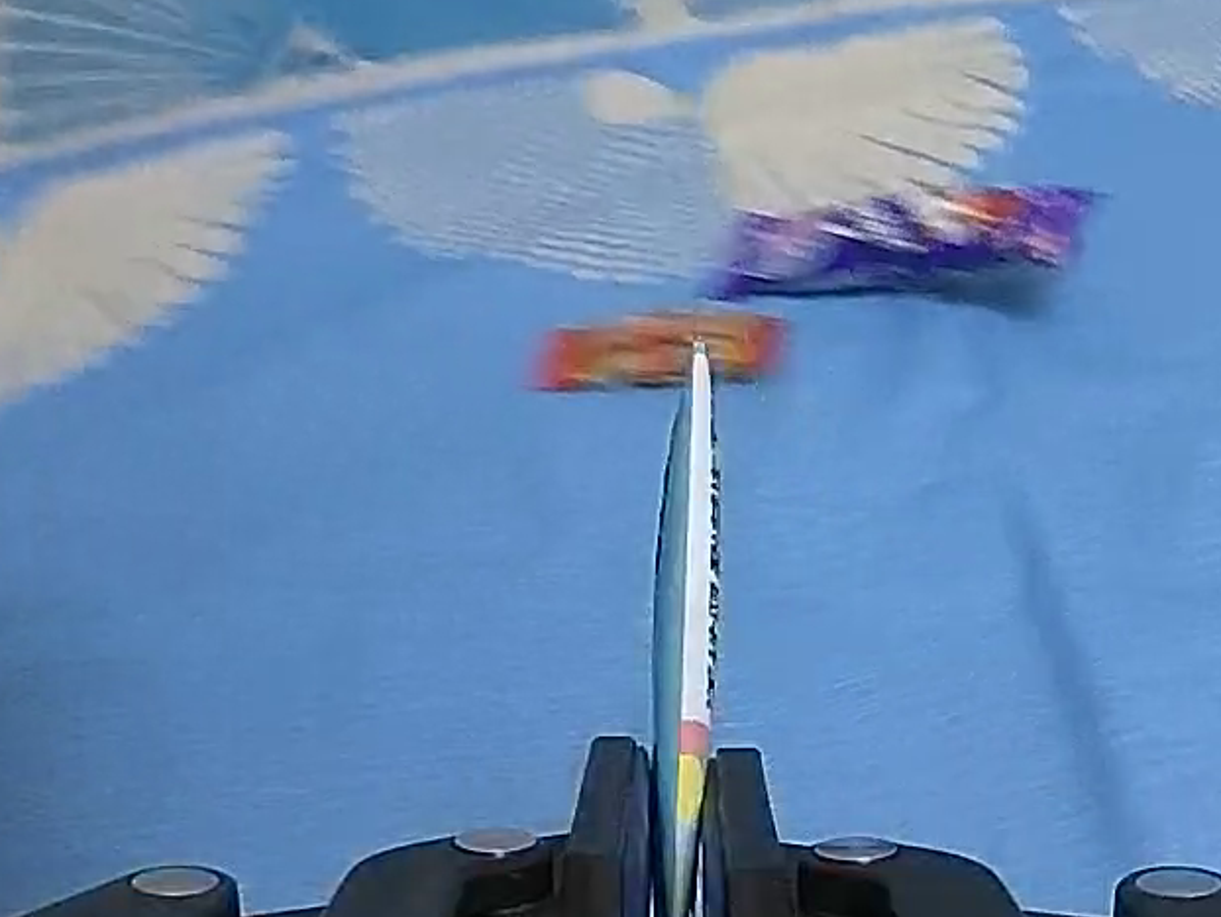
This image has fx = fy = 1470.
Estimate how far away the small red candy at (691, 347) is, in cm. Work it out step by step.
True size ≈ 7.6 cm
Endpoints: (537, 362), (783, 339)
Size in pixels = √((783 − 537)² + (362 − 339)²) = 247 px
Depth = focal length × true size / size in pixels = 1470 × 7.6 / 247 = 45.2 cm
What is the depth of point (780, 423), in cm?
41.2
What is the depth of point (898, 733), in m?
0.33
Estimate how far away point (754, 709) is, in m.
0.34
